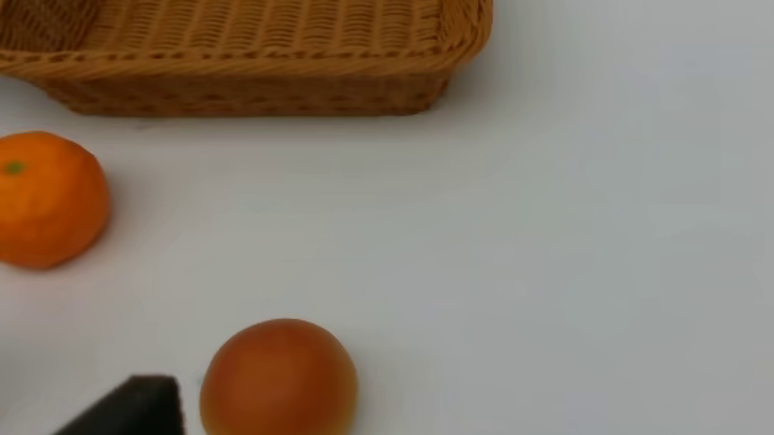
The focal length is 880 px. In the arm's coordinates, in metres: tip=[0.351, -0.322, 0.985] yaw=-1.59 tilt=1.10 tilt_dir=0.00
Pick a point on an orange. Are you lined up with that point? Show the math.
Orange: at (53, 187)
Going straight down, the gripper lands: below the picture
Error right in the picture ≈ -0.221 m
Error up in the picture ≈ 0.241 m
Picture right, in the arm's axes = (cos(yaw), sin(yaw)) = (cos(-1.59), sin(-1.59)) = (-0.019, -1.000)
Picture up, in the arm's axes = (-sin(yaw), cos(yaw)) = (1.000, -0.019)
Move = error right * picture right + error up * picture up = -0.221 * (-0.019, -1.000) + 0.241 * (1.000, -0.019) = (0.245, 0.216) m
Goal = tip + move = (0.351, -0.322) + (0.245, 0.216) = (0.596, -0.106) m
Distance to move = sqrt(0.245^2 + 0.216^2) = 0.327 m
Lined up (within 0.02 m)? 0.327 >= 0.02, so no
